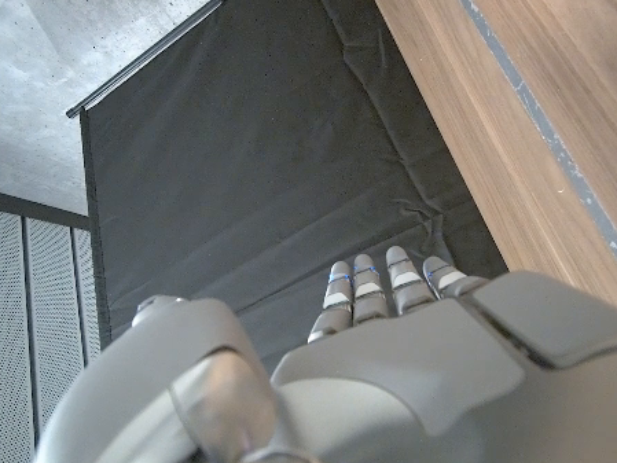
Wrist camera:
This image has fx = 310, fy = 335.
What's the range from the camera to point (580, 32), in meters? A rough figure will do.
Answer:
The depth is 0.20 meters.
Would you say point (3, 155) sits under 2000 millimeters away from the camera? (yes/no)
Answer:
Yes
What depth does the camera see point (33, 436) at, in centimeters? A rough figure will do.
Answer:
I'd say 109 centimeters.
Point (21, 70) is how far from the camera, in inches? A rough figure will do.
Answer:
Maybe 38 inches.
